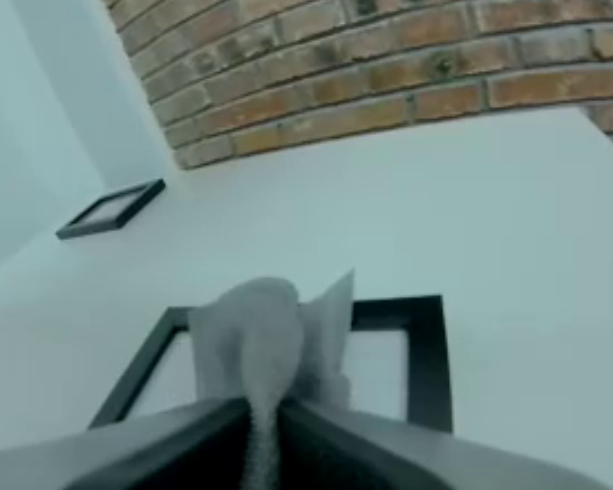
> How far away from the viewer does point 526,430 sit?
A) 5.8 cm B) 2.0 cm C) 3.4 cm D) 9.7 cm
D
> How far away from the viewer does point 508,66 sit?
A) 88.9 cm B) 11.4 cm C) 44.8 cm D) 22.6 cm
C
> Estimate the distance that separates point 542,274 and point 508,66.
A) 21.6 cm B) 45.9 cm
B
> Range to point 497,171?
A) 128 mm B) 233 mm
B
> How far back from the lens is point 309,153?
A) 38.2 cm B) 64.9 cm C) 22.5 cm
A
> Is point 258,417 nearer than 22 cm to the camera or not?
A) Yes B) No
A
